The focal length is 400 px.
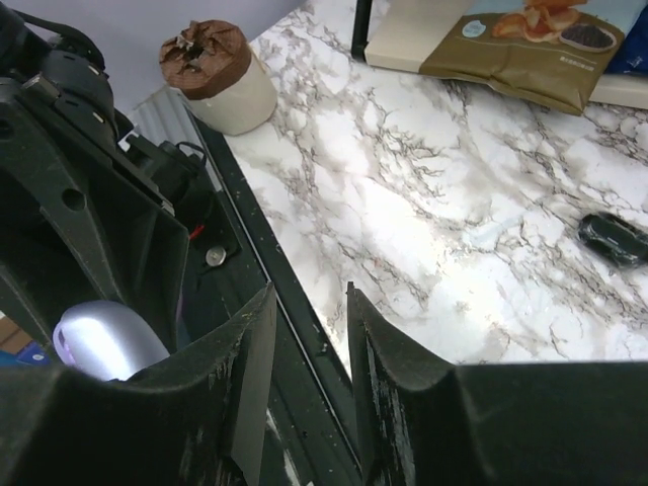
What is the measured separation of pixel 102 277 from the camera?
0.522 feet

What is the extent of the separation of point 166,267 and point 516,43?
0.443 m

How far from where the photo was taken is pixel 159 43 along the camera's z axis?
25.27 inches

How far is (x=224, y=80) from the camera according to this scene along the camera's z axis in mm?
506

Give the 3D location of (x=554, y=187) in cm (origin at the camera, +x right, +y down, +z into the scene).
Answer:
(24.2, -6.1, 42.0)

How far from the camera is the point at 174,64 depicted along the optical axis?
0.516 m

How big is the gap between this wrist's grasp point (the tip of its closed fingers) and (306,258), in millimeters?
343

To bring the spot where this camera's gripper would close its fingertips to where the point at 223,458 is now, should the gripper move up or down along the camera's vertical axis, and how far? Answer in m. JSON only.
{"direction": "down", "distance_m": 0.021}

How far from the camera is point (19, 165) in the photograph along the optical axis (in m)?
0.147

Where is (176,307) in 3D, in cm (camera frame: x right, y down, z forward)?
(-7.1, 3.0, 18.8)

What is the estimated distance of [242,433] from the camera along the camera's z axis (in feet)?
0.299

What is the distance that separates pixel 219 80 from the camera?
19.80 inches

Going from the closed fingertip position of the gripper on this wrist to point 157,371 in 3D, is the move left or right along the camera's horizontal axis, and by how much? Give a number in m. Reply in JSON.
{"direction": "left", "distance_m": 0.027}

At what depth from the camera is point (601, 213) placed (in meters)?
0.376

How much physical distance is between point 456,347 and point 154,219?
31.8 cm

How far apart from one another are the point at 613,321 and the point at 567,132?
20.9 centimetres

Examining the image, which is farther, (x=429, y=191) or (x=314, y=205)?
(x=314, y=205)

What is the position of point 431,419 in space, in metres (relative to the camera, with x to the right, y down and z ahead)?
(0.012, 0.020, 0.045)

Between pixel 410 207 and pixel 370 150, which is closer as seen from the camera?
pixel 410 207

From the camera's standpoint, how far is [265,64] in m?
0.642

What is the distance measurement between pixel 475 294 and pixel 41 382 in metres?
0.418

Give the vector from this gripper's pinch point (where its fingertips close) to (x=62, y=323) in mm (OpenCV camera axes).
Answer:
(-99, 11, 7)

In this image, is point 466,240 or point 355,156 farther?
point 355,156

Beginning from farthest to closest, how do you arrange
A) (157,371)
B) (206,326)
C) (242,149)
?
(242,149)
(206,326)
(157,371)

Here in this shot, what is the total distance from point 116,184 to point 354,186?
35.3cm

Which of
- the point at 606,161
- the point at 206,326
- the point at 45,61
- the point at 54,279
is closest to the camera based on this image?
the point at 54,279

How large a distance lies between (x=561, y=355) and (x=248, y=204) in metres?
0.411
